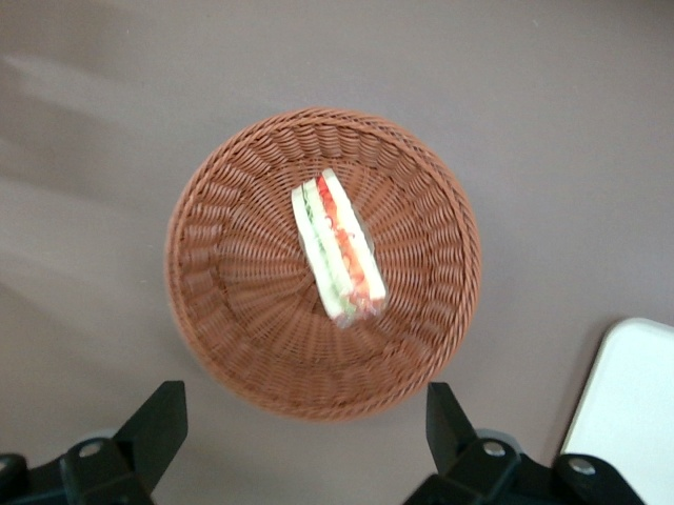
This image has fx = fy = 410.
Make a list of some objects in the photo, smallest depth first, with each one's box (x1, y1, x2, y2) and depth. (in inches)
wrapped sandwich: [292, 169, 386, 327]; 12.1 in
brown wicker basket: [166, 108, 480, 420]; 16.6 in
white plastic tray: [562, 319, 674, 505]; 17.6 in

